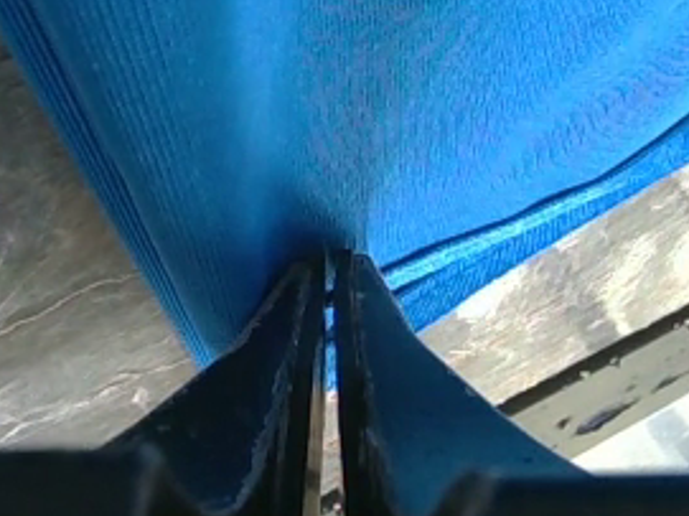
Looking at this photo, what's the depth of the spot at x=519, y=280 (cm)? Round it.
21
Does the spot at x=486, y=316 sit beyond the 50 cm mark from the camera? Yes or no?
No
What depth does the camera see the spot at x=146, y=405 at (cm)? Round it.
17
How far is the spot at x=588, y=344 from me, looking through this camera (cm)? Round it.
30
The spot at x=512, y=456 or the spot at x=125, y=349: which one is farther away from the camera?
spot at x=125, y=349
